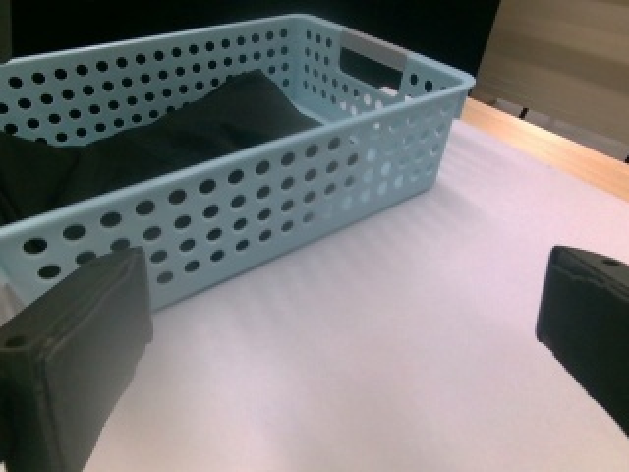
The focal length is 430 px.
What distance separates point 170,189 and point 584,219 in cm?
27.5

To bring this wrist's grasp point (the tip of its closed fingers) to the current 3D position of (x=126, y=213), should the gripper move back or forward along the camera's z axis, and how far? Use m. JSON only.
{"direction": "forward", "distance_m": 0.070}

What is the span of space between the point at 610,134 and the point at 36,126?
1.43 m

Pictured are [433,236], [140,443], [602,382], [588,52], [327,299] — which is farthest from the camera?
[588,52]

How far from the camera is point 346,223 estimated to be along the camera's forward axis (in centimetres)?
28.5

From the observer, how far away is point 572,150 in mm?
416

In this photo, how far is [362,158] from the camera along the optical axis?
0.25 meters

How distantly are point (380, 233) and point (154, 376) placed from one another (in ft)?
0.53

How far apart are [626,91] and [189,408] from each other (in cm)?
141.6

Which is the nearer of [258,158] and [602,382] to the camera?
[602,382]

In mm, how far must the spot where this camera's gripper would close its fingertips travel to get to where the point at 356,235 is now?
173

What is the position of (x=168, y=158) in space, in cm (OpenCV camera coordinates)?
(-10.4, -5.5, 30.2)

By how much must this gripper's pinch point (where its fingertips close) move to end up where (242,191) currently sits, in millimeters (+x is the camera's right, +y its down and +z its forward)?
(-43, -29, 102)

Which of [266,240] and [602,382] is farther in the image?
[266,240]

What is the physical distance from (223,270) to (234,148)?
0.10 meters

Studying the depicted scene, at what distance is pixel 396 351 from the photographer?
216 mm

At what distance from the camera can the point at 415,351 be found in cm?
21.7

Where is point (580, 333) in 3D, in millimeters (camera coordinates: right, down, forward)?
(51, 19, 82)

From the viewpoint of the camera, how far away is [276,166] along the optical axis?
218 mm

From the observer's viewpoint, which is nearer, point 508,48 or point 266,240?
point 266,240

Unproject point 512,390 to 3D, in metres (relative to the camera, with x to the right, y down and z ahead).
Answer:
(0.092, 0.072, 0.201)

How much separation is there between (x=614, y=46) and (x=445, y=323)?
130.4cm

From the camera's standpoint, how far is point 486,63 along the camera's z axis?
1.43 m

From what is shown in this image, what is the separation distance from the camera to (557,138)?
1.423ft

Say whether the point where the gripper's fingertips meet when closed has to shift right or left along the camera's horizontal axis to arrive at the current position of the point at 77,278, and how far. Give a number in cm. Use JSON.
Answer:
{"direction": "left", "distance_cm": 5.0}

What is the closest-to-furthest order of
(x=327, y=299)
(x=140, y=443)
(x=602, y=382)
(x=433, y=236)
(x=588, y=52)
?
(x=602, y=382) < (x=140, y=443) < (x=327, y=299) < (x=433, y=236) < (x=588, y=52)

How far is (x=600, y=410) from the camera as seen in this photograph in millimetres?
195
